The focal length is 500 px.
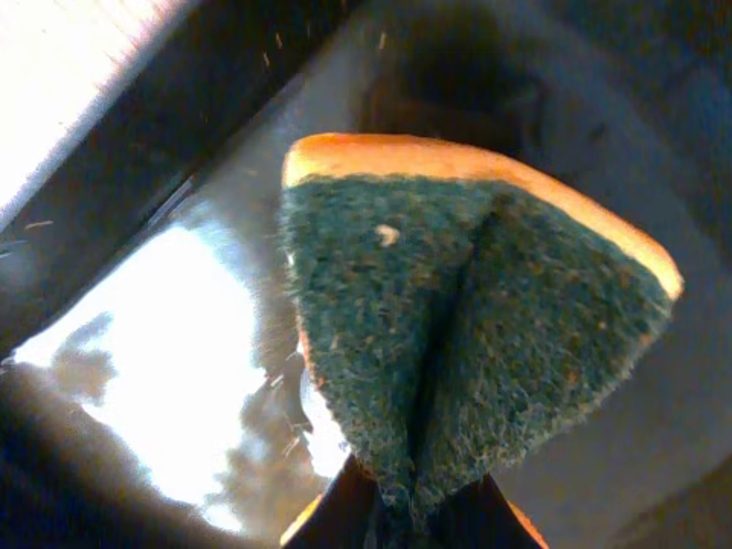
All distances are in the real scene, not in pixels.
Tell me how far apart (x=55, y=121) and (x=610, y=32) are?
0.387 feet

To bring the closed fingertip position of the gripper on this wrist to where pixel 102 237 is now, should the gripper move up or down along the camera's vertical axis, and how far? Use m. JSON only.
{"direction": "up", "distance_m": 0.042}

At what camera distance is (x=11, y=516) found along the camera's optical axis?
5.03 inches

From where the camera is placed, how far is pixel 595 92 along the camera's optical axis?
100 mm

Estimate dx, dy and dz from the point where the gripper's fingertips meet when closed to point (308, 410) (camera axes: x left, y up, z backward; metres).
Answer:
(0.022, -0.001, -0.035)

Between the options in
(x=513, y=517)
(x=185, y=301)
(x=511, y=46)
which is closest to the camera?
(x=513, y=517)

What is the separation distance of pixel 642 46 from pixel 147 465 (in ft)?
0.52

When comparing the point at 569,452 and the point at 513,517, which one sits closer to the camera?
the point at 513,517

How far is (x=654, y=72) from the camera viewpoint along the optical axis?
9.8cm

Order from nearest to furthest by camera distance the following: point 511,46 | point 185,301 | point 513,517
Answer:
point 513,517, point 511,46, point 185,301

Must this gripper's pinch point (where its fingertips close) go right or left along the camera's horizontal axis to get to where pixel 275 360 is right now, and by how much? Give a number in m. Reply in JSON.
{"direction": "left", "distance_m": 0.030}

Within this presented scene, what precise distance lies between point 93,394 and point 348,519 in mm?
97

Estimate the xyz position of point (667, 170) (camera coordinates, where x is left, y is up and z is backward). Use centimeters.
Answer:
(-6.7, 2.3, -10.4)

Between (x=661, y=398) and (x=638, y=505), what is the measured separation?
0.114ft

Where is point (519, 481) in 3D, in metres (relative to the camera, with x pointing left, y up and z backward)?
(-0.043, -0.058, -0.134)

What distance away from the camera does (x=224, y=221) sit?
114mm

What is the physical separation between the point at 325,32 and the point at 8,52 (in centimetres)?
6.6

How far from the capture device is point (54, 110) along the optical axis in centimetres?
11.1

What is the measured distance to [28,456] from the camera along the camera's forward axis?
0.13 metres

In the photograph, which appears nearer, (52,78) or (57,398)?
(52,78)

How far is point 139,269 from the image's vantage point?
0.391ft

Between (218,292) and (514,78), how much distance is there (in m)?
0.08

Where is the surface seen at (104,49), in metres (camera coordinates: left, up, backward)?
(0.053, 0.046, -0.106)

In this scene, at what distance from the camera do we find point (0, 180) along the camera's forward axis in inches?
4.61

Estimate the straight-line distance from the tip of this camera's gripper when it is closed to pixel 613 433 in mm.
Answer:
64

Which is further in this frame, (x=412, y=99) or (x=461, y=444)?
(x=412, y=99)

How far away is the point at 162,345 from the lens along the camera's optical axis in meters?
0.12
